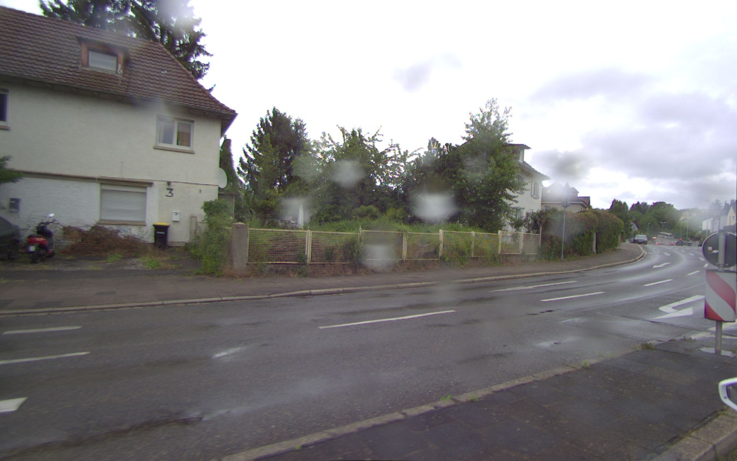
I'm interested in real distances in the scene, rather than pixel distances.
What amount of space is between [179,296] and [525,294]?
8.26m

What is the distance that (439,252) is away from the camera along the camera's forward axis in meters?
15.5

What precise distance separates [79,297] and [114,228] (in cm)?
828

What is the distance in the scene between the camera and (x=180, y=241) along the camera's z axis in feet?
52.1

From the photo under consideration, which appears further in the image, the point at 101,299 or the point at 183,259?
the point at 183,259

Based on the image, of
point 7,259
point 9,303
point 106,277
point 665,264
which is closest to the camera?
point 665,264

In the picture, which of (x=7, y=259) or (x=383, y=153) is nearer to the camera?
(x=7, y=259)

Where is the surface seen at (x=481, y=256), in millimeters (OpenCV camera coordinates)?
(4922, 1019, 16923)

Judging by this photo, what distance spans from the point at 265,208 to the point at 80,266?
6335mm

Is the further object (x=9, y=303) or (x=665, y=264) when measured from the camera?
(x=9, y=303)

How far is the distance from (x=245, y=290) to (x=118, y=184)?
9.69 meters

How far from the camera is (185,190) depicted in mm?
15929

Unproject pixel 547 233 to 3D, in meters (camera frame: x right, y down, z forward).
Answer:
(9.40, 0.02, 20.17)

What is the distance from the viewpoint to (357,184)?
111ft

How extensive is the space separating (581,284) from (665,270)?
7.04m

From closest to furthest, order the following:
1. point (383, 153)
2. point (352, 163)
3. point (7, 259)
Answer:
point (7, 259) < point (352, 163) < point (383, 153)

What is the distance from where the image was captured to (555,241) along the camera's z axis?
2093 cm

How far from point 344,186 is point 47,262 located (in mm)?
20330

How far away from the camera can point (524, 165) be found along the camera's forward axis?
31131mm

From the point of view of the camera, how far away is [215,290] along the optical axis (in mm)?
8784

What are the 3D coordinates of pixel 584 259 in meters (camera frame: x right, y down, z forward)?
(11.14, 1.34, 19.70)

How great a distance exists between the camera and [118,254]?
509 inches

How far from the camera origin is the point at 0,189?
43.2ft
